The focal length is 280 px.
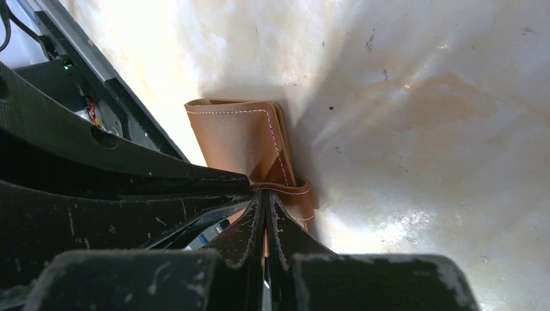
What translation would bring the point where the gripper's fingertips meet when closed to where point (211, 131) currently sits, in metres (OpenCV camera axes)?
(-0.034, -0.036, 0.017)

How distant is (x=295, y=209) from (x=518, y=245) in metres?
0.089

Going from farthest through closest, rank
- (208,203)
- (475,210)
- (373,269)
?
1. (208,203)
2. (475,210)
3. (373,269)

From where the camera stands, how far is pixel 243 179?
0.143 metres

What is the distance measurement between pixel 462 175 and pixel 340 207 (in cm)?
5.9

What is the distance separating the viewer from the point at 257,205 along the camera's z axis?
119mm

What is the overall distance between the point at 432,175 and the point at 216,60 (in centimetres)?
11.9

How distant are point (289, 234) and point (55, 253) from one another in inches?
2.32

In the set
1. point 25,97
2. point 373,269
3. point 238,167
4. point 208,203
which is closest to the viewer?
point 373,269

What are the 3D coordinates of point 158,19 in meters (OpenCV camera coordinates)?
(-0.073, -0.086, 0.173)

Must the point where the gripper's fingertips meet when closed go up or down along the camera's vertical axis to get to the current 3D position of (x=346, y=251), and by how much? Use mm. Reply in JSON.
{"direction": "down", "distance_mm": 30}

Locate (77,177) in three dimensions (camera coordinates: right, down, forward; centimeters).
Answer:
(-5.3, 0.5, 7.4)

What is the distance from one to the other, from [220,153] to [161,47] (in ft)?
0.280

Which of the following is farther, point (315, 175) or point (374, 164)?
point (315, 175)

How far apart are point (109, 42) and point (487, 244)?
0.301 m

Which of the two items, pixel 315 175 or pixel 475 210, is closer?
pixel 475 210

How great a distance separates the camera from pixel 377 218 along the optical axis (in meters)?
0.124

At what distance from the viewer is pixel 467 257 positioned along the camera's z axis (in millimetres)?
103

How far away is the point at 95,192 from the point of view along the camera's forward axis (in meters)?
0.080

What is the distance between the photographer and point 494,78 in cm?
7.3

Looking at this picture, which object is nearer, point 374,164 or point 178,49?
point 374,164

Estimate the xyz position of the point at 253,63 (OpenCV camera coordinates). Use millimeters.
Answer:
(-10, -45, 133)

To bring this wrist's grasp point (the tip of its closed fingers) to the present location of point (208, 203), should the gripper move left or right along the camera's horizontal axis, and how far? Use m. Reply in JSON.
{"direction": "left", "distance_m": 0.023}

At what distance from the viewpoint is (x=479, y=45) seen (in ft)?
0.236

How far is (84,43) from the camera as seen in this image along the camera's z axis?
1.056ft

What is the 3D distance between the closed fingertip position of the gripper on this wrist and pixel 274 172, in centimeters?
1.3

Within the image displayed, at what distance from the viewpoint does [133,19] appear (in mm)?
195
